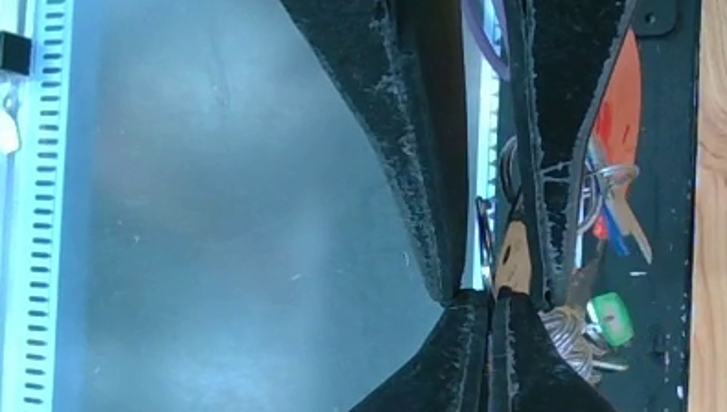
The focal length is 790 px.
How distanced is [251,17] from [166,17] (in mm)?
74

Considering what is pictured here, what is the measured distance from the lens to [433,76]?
109 millimetres

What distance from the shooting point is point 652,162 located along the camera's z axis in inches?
17.28

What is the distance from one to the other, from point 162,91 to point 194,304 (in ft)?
0.519

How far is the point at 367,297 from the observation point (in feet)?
1.713

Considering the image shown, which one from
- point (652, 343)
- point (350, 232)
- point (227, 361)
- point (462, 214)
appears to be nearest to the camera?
point (462, 214)

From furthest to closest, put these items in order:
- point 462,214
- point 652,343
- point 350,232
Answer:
point 350,232 > point 652,343 > point 462,214

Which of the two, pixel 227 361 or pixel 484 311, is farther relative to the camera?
pixel 227 361

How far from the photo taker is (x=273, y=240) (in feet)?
1.831

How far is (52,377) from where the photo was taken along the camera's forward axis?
0.646 m

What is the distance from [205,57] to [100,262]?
17.4 cm

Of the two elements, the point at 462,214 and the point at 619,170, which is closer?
the point at 462,214

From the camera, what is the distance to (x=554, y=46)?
9.2cm

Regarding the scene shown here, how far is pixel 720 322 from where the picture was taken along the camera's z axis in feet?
1.376

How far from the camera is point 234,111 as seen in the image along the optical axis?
578 millimetres

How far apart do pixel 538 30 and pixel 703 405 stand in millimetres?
396

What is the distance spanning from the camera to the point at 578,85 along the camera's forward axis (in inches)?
3.78

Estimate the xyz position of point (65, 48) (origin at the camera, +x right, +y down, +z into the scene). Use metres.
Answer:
(-0.227, -0.122, 0.655)

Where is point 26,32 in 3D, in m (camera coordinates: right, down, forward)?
(-0.262, -0.138, 0.675)

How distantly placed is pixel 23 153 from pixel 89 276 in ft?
0.390

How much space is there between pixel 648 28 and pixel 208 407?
15.39 inches

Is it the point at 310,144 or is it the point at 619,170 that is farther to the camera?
the point at 310,144

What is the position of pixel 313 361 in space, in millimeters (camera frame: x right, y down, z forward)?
(-31, 104, 540)
